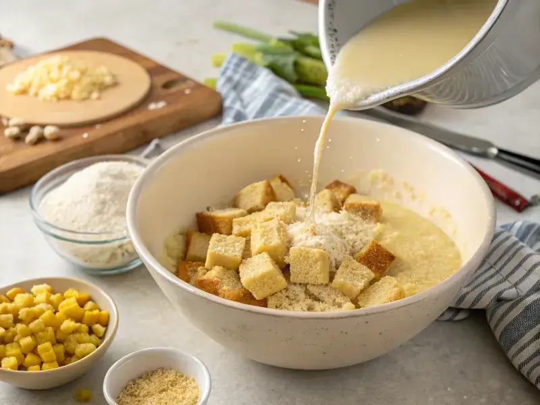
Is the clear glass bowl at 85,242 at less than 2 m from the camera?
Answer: yes
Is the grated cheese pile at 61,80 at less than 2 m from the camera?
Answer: yes
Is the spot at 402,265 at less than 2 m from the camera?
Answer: yes
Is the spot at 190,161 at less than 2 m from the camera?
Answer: yes
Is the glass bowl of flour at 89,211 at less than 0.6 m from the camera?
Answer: no
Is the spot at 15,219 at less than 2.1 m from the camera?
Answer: yes
